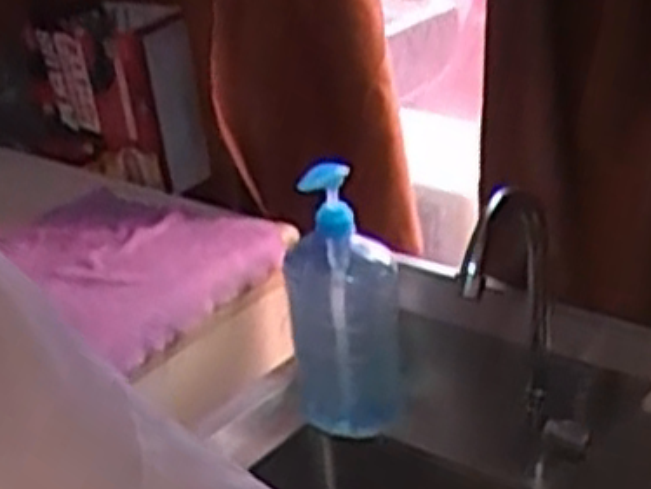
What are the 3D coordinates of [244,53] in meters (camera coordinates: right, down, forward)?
(-0.091, -0.216, 1.309)

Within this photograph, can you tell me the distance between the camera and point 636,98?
1.127 metres

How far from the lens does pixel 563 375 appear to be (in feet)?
3.428

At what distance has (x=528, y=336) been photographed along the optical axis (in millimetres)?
1068

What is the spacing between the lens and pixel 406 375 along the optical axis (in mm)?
1137

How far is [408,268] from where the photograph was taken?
1.133 meters

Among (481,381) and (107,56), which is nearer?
(481,381)

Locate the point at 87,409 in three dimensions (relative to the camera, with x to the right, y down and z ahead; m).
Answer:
(-0.067, 0.046, 0.321)

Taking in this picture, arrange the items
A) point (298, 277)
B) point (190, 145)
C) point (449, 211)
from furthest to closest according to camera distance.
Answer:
point (449, 211) > point (190, 145) > point (298, 277)

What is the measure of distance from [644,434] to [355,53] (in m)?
0.527

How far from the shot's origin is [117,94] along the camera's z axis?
148.5cm

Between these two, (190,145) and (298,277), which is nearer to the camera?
(298,277)

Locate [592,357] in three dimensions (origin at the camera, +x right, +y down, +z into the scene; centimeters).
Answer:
(24.1, 10.2, 102.7)

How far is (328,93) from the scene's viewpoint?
4.257 feet

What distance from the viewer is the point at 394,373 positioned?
3.733 ft

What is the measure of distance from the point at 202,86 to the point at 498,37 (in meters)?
0.406

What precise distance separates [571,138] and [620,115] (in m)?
0.061

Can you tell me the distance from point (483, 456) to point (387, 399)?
0.115 metres

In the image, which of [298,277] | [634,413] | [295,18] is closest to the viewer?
[634,413]

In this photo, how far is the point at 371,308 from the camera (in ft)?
3.656

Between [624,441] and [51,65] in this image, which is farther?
[51,65]

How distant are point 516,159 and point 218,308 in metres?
0.366

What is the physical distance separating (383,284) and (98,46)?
579 mm
